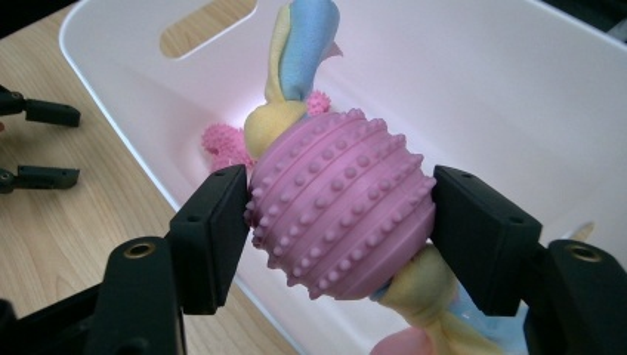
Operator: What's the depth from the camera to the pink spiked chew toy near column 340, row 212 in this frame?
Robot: Close to 78 mm.
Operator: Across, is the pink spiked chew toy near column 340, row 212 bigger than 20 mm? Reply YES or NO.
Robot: YES
